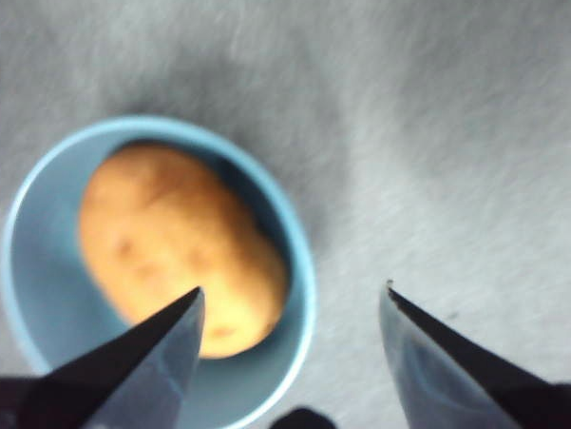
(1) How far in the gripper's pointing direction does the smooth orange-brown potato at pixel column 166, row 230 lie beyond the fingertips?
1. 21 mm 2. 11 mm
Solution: 1
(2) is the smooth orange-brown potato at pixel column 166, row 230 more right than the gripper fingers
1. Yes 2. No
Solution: 2
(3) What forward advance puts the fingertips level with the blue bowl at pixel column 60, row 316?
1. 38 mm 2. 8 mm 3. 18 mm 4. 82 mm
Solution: 1
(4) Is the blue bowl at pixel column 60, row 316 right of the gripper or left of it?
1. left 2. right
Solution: 1
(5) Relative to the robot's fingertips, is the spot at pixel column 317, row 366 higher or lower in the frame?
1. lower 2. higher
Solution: 1
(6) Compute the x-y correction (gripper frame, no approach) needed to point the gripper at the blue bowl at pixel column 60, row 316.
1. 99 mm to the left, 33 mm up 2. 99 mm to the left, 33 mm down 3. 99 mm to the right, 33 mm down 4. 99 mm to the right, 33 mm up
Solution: 2
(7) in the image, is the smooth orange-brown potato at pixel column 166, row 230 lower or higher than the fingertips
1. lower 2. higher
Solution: 2
